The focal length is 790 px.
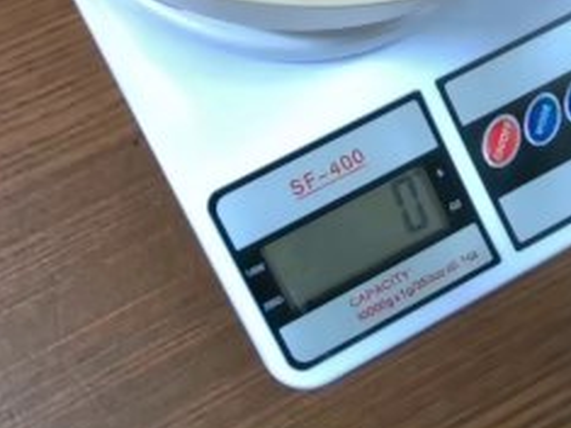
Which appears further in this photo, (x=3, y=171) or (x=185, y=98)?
(x=3, y=171)

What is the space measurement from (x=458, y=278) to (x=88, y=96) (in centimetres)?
12.2

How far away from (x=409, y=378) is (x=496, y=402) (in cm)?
2.9

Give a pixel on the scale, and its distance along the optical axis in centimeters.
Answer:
(358, 237), 22.3 centimeters

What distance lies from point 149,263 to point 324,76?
0.076 metres

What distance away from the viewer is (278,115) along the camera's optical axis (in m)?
0.220

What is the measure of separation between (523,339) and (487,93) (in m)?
0.078

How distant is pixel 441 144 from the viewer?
0.734ft

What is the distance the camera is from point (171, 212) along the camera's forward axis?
24.1 centimetres

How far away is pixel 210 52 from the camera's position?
0.220 m

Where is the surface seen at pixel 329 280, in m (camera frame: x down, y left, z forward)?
(0.019, -0.013, 0.222)

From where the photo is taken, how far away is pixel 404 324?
0.224 m

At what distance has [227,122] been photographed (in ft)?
0.721

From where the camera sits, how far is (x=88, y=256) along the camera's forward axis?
9.43 inches

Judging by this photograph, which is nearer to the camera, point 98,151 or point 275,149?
point 275,149

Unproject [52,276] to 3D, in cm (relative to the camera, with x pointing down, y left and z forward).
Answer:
(1.8, 6.7, 23.9)

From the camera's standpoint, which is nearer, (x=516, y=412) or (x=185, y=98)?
(x=185, y=98)

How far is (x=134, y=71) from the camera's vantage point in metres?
0.220
